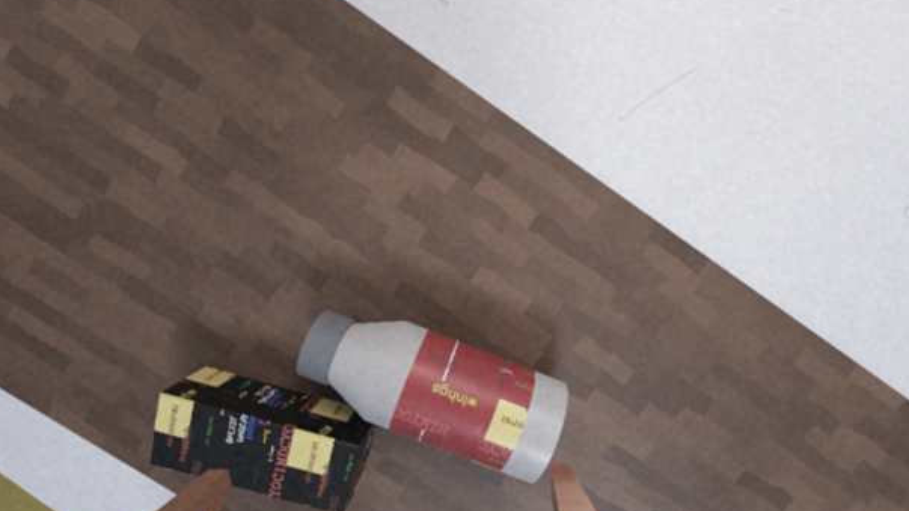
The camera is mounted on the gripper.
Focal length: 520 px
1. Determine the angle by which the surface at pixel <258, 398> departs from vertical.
0°
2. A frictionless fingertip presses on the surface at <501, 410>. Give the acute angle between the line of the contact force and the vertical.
25°
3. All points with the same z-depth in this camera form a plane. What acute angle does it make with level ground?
9°
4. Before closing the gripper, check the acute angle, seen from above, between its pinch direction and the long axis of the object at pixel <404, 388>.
23°
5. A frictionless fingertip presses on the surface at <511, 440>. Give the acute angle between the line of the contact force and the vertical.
1°
